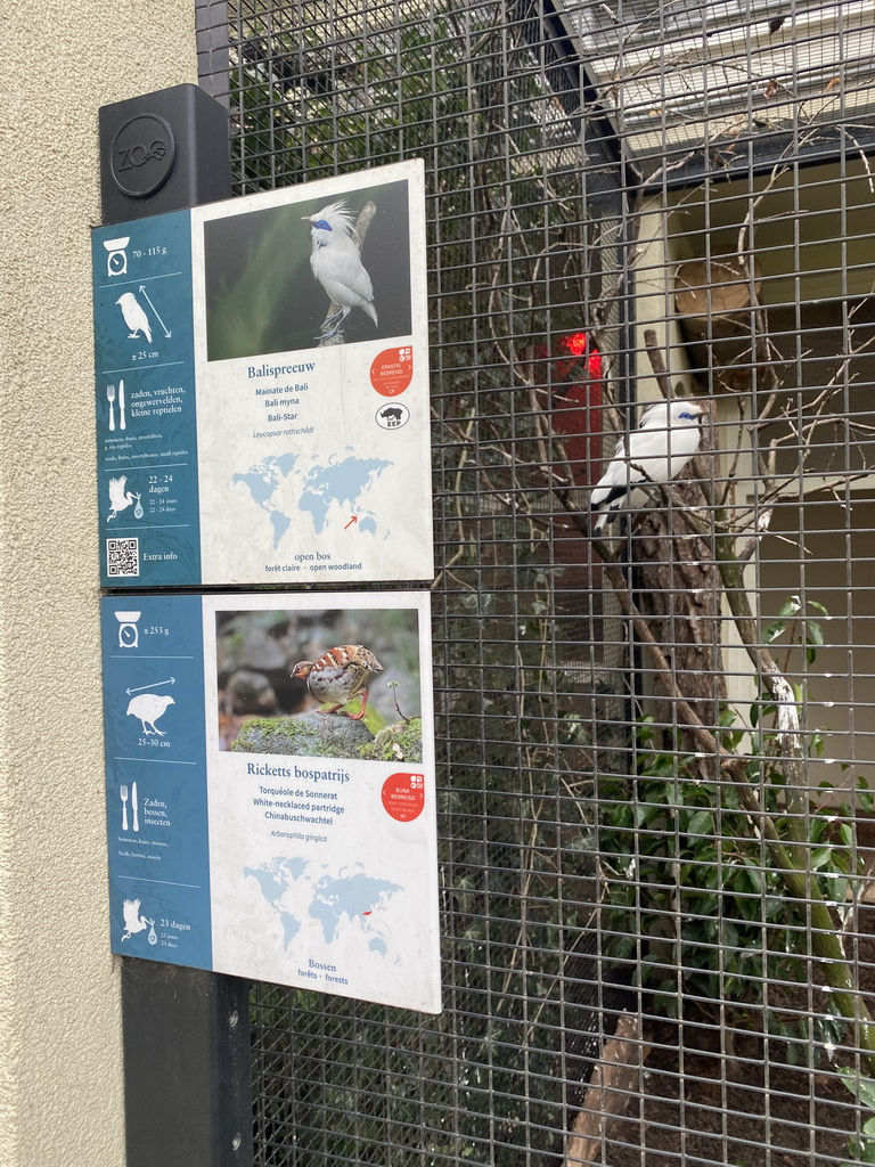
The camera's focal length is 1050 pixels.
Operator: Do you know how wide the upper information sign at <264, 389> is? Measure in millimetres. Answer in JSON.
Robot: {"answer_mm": 295}
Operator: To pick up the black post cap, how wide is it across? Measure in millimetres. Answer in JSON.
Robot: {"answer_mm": 117}
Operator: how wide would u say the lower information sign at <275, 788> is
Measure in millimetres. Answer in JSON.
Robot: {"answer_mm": 300}
